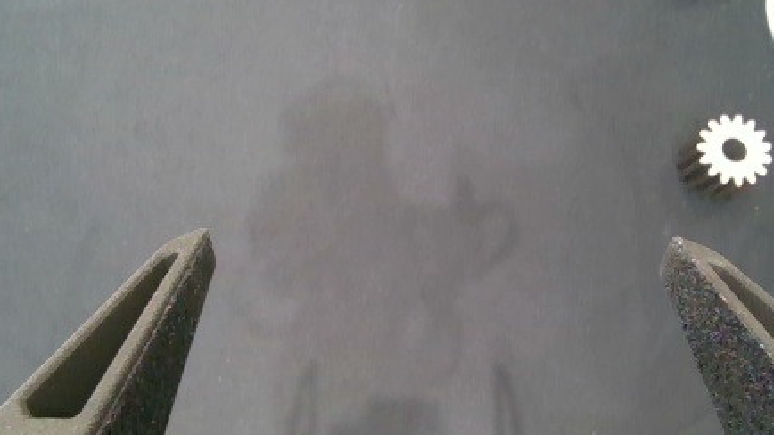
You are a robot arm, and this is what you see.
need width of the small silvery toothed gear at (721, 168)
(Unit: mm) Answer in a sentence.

It measures about 44 millimetres.

